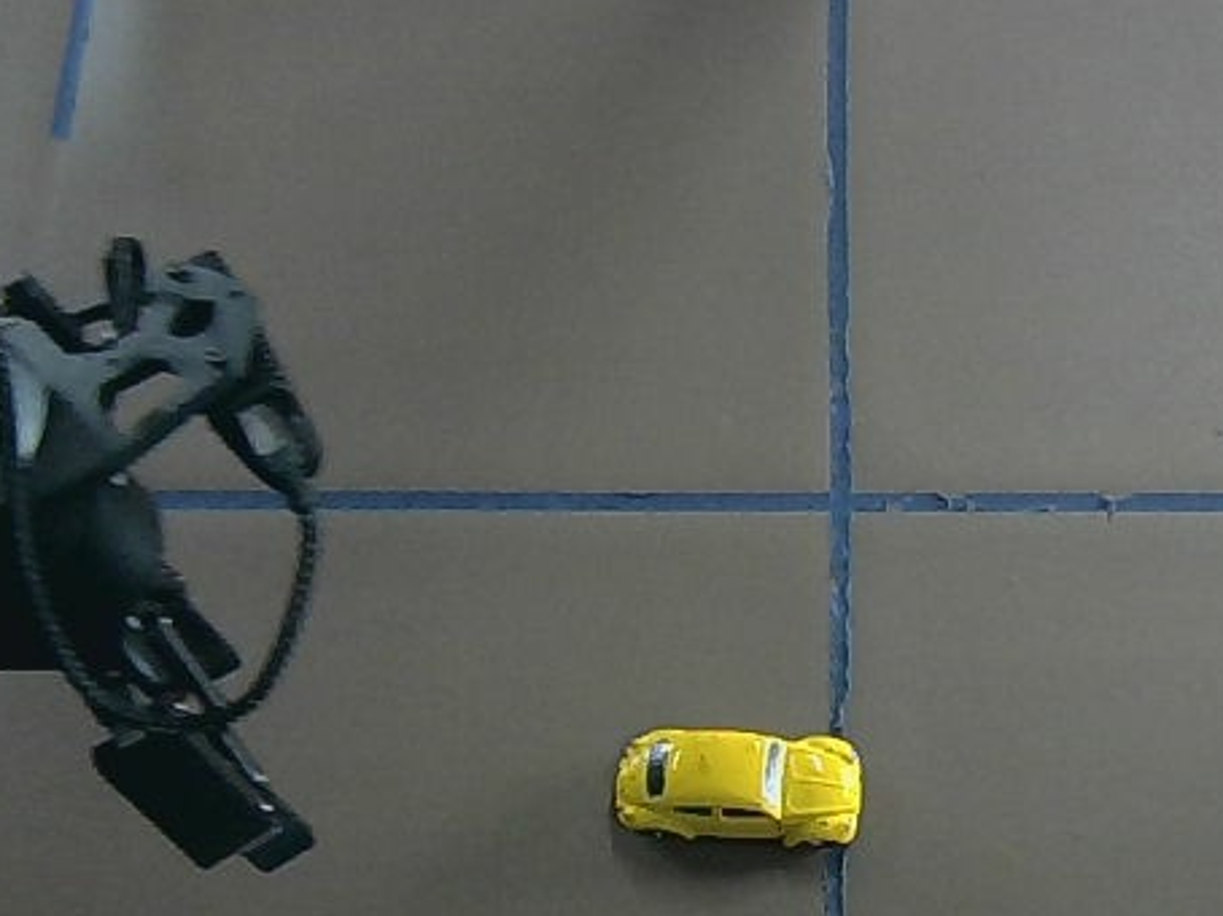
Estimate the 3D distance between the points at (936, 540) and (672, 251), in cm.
20.5
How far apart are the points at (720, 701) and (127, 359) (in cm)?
36.0
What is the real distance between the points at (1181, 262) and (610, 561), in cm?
32.3
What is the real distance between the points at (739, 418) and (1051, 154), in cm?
22.3
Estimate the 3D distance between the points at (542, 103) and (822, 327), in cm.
19.9
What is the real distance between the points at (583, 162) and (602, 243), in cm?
5.4
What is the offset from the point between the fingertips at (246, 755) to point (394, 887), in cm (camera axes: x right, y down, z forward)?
1.6, 6.0, 14.5
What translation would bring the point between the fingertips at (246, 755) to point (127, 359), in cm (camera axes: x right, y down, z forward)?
1.3, -11.6, -14.0
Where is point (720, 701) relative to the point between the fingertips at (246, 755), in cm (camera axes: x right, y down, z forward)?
15.7, -2.2, 17.5
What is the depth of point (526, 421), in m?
0.907
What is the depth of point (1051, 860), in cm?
83.4
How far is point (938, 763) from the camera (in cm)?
85.3
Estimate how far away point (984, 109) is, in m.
0.979
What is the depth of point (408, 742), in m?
0.855
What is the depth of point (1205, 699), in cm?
86.4
